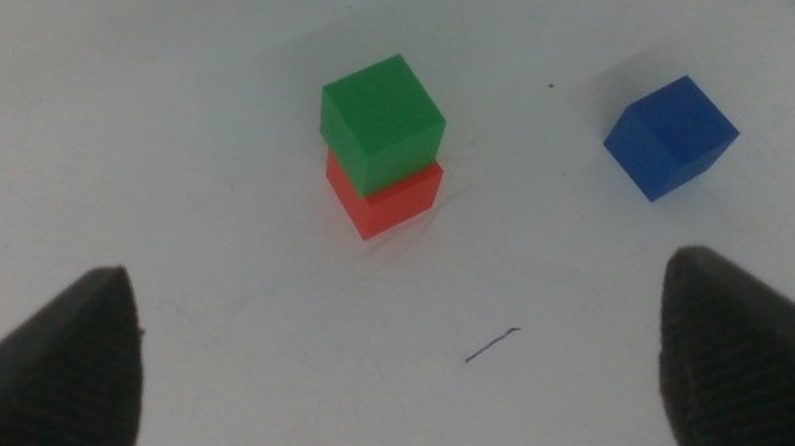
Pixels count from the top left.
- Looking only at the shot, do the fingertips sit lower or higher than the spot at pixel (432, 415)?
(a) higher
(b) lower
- a
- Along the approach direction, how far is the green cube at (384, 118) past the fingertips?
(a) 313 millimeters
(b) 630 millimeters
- a
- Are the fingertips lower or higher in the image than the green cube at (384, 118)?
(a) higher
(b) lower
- b
